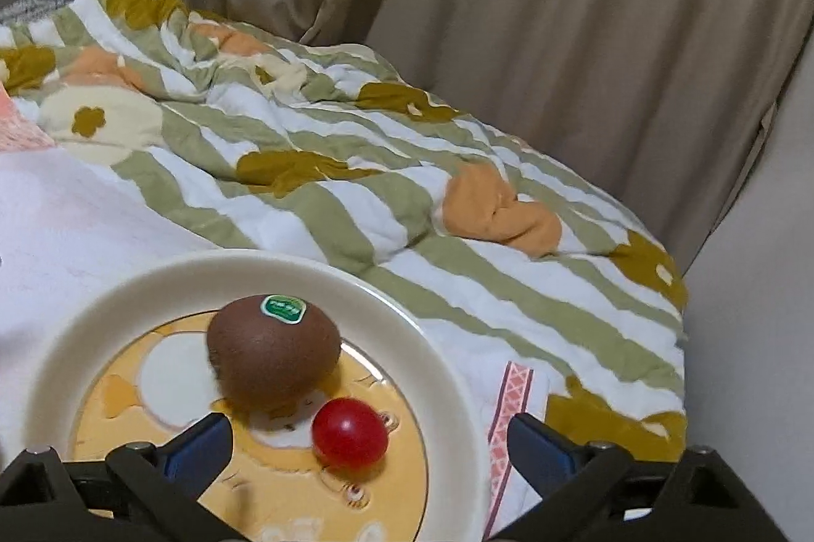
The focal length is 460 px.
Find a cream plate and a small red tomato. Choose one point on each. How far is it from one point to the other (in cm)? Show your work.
Cream plate: pixel (71, 325), depth ≈ 17.7 cm
Small red tomato: pixel (351, 430), depth ≈ 18.7 cm
Offset in the image plane ≈ 13.4 cm
Depth offset = 18.7 − 17.7 = 1.0 cm
Straight-line distance = √(offset in the image plane² + depth offset²) = √(13.4² + 1.0²) = 13.4 cm
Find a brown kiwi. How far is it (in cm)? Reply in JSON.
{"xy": [272, 355], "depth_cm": 18.8}
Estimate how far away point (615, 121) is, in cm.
102.1
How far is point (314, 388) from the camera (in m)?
0.22
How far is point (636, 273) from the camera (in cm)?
75.0
